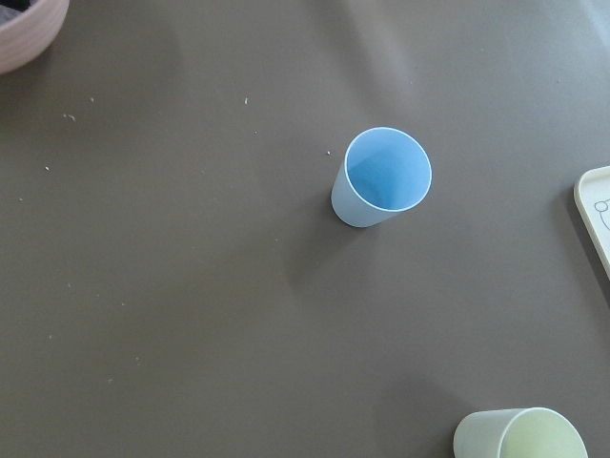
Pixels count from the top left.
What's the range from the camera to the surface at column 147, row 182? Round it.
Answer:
0.41 metres
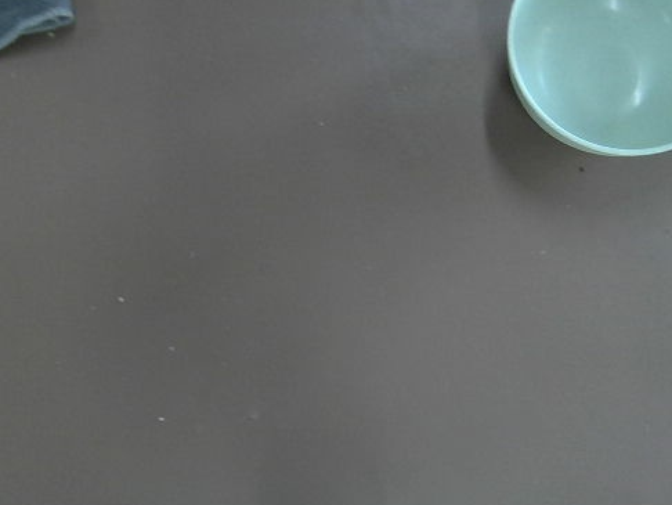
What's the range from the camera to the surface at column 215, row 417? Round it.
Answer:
0.41 metres
